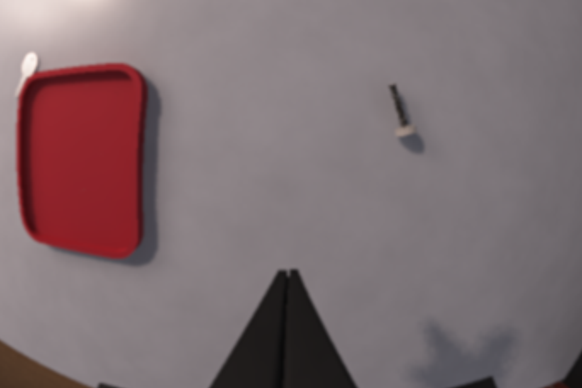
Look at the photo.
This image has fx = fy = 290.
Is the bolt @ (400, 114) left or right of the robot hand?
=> right
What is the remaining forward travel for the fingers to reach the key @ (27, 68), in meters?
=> about 0.161 m
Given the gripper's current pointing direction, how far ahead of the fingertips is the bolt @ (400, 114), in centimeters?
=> about 15.8 cm
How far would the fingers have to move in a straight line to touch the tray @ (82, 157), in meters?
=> about 0.246 m
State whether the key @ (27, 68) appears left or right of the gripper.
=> left
